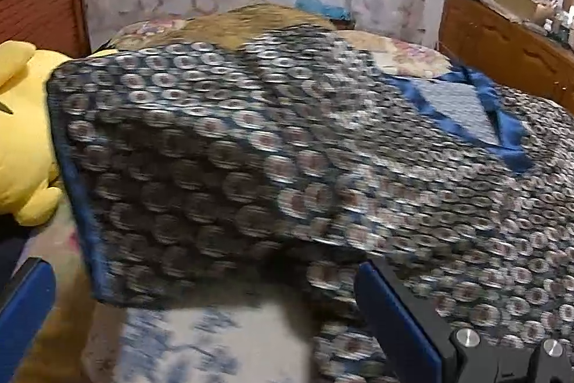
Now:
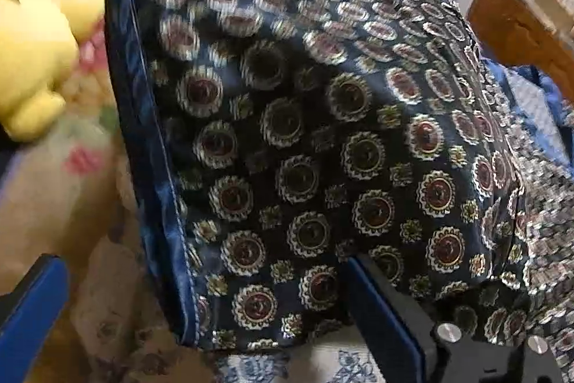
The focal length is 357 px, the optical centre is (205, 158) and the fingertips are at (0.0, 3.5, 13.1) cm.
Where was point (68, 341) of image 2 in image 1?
[77, 374]
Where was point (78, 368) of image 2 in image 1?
out of view
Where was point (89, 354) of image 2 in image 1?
out of view
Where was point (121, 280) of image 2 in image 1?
[111, 326]
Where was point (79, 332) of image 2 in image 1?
[85, 366]
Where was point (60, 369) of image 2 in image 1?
out of view
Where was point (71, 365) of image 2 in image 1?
out of view
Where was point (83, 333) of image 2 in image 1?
[89, 367]
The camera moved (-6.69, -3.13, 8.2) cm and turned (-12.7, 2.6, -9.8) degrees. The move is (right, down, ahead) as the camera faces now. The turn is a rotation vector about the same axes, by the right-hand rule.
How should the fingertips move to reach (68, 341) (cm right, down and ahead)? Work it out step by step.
In image 1: (77, 374)
Lens distortion: too large to triangulate
Estimated depth ≈ 28.4 cm
Right of the camera ≈ -12.8 cm
Down from the camera ≈ 17.1 cm
From the fingertips = (right, down, depth) − fingertips = (-12.8, 17.1, 28.4) − (0.0, 3.5, 13.1) = (-12.8, 13.6, 15.3) cm
Would closing now pinch that exact spot? no
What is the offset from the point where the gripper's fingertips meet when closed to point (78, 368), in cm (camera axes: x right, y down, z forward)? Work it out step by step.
In image 1: out of view, so can't triangulate
Estimated depth ≈ 26.8 cm
Right of the camera ≈ -11.5 cm
Down from the camera ≈ 19.0 cm
From the fingertips = (right, down, depth) − fingertips = (-11.5, 19.0, 26.8) − (0.0, 3.5, 13.1) = (-11.5, 15.5, 13.7) cm
Would closing now pinch that exact spot? no
